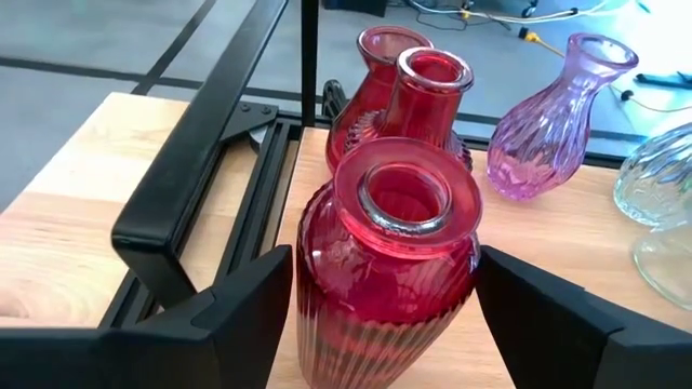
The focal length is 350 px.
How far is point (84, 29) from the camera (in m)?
1.977
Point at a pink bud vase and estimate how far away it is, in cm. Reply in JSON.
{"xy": [536, 150], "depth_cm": 22.9}
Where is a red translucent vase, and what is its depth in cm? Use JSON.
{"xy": [387, 252], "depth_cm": 8.2}
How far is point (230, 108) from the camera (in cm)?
8.9
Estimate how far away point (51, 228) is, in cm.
25.9
